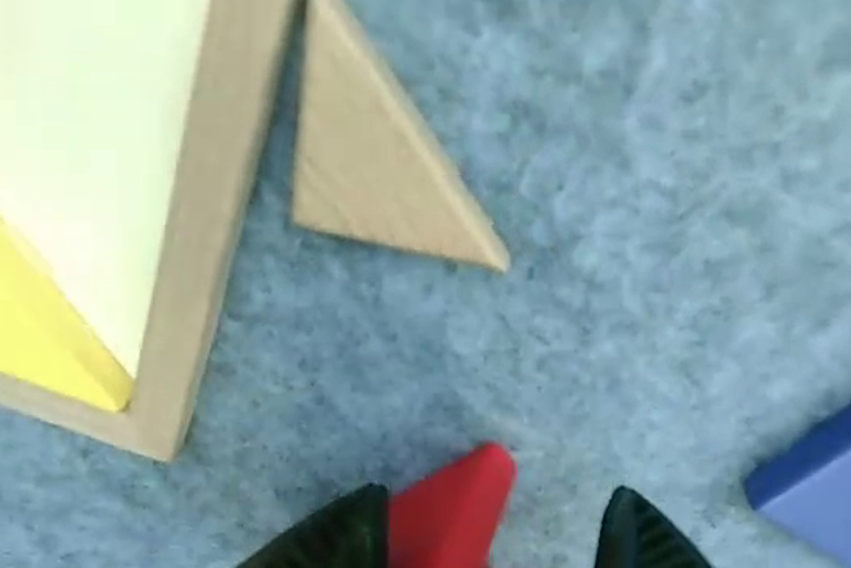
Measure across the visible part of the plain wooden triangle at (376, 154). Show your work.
Real span ≈ 2.3 cm
Edges: (294, 209), (424, 124)
Span in the image = √((424 − 294)² + (209 − 124)²) = 155 px
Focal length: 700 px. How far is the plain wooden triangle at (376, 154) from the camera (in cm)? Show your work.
Distance from the camera = focal length × real span / span in the image = 700 × 2.3 / 155 = 10.4 cm
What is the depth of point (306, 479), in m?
0.153
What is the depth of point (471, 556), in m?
0.123
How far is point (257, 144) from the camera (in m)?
0.104
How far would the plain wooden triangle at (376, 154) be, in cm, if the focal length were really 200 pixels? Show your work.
Distance from the camera = focal length × real span / span in the image = 200 × 2.3 / 155 = 3.0 cm
